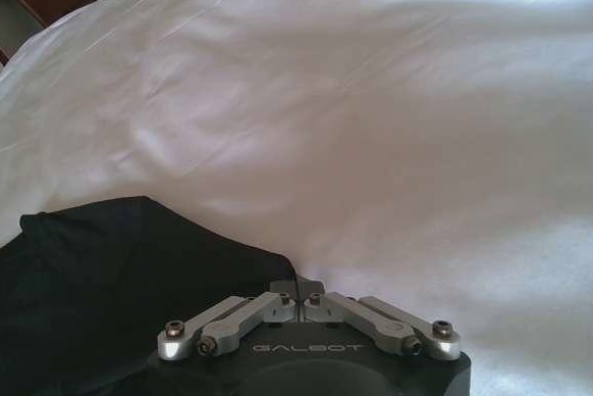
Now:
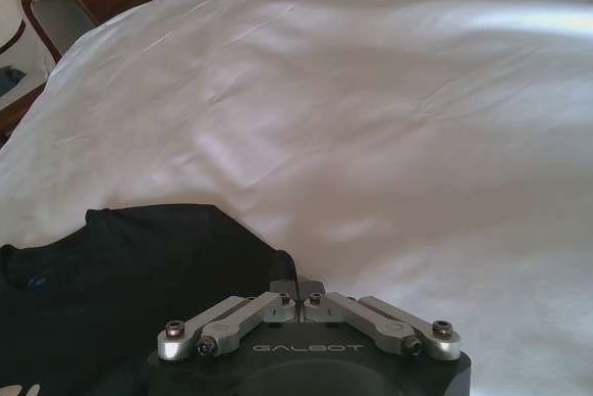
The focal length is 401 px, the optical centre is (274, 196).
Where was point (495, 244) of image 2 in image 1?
[408, 209]
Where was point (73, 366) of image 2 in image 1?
[9, 378]
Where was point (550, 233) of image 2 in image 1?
[457, 193]
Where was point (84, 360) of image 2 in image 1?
[20, 370]
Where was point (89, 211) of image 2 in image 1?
[23, 217]
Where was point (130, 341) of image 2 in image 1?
[66, 345]
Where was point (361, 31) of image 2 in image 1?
[290, 12]
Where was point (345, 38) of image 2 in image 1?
[276, 21]
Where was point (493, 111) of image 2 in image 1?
[410, 80]
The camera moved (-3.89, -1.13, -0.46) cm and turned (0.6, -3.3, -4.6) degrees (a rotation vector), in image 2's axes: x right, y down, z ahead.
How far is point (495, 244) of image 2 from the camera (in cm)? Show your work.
In image 1: (408, 209)
Lens distortion: small
Corrected for the turn = (408, 209) rotated by (-0.6, 3.3, 4.6) degrees = (433, 225)
Shift in x = 433 - 495 = -62 px
Pixels from centre = 433 - 274 = 159 px
Depth = (focal length * move right - pixels from centre * move ahead) / shift = (401 * (-3.89) - 159 * (-0.46)) / (-62) = (-1559.89 - (-73.14)) / (-62) = -1486.75 / (-62) = 24.0 cm
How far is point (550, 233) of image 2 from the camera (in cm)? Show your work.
In image 1: (457, 193)
Lens distortion: small
Corrected for the turn = (457, 193) rotated by (-0.6, 3.3, 4.6) degrees = (485, 213)
Shift in x = 485 - 550 = -65 px
Pixels from centre = 485 - 274 = 211 px
Depth = (focal length * move right - pixels from centre * move ahead) / shift = (401 * (-3.89) - 211 * (-0.46)) / (-65) = (-1559.89 - (-97.06)) / (-65) = -1462.83 / (-65) = 22.5 cm
